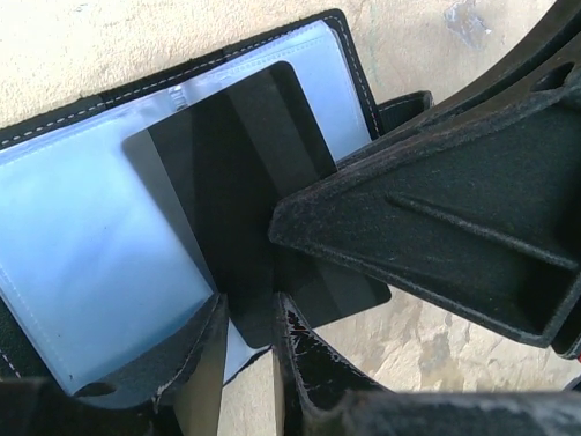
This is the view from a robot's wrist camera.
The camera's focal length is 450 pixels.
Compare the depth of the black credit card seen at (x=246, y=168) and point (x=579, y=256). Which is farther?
The black credit card seen at (x=246, y=168).
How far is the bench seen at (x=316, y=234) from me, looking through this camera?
I can't tell, because I don't see any bench.
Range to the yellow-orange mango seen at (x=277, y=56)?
I don't see the yellow-orange mango anywhere in the frame.
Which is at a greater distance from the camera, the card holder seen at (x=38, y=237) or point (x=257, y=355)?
Point (x=257, y=355).
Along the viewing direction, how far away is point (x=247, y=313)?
15.4 cm.
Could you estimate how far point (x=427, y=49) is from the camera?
21.0 cm.
